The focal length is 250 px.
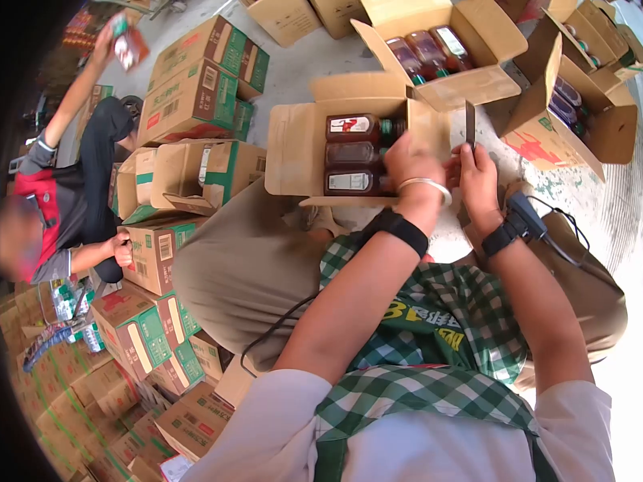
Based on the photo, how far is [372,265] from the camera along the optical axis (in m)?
0.247

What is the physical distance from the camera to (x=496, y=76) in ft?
0.909

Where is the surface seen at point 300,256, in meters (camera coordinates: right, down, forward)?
(-0.041, 0.029, 0.473)

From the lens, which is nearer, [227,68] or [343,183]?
[343,183]

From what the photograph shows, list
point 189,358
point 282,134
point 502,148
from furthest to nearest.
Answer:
point 189,358 > point 502,148 > point 282,134

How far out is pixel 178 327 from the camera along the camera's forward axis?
0.684m

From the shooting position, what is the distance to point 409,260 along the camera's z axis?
0.258m

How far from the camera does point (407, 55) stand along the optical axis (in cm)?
39.4

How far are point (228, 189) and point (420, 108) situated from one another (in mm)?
406

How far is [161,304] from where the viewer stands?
0.619m

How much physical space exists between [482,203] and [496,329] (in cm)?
18.5

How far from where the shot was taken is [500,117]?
0.529m

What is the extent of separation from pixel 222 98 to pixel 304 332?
662 mm

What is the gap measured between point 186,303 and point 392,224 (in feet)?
1.130

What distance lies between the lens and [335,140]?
479 millimetres

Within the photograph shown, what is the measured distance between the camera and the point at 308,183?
1.411 ft

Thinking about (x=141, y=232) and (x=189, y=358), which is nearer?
(x=141, y=232)

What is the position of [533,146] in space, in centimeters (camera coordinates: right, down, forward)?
(52.9, -26.3, 42.8)

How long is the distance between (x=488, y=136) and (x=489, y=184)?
447 millimetres

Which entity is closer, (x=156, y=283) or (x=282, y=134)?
(x=282, y=134)

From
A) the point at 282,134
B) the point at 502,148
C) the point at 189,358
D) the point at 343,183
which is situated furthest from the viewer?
the point at 189,358

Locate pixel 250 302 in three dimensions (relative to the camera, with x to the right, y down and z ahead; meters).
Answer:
(-0.107, 0.089, 0.350)

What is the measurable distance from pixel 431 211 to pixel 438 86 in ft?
0.821
